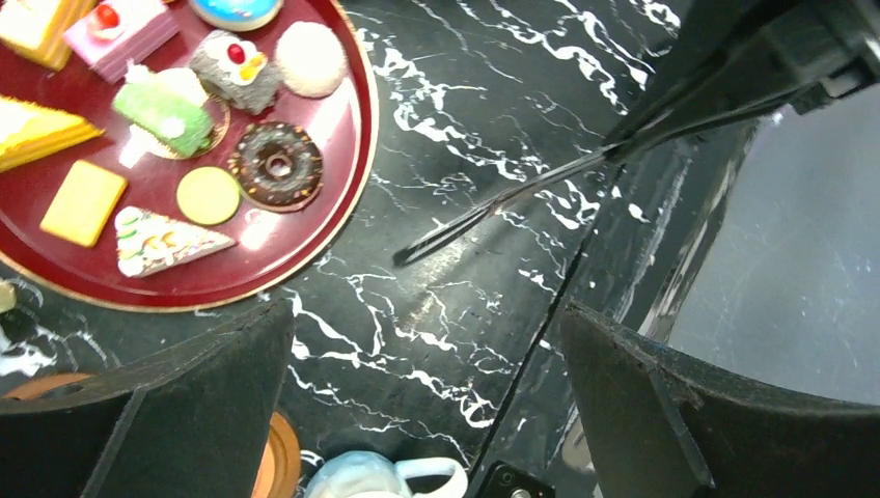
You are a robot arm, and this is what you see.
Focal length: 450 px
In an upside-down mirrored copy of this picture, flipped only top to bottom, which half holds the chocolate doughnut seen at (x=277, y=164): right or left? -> left
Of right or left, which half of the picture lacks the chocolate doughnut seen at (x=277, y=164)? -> right
